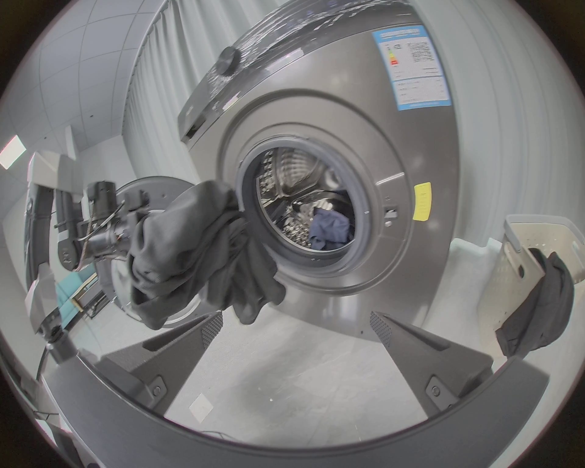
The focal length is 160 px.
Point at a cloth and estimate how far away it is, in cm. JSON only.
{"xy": [330, 226], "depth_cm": 45.8}
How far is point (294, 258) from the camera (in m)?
0.44
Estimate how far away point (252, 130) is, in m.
0.27
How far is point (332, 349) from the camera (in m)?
0.46
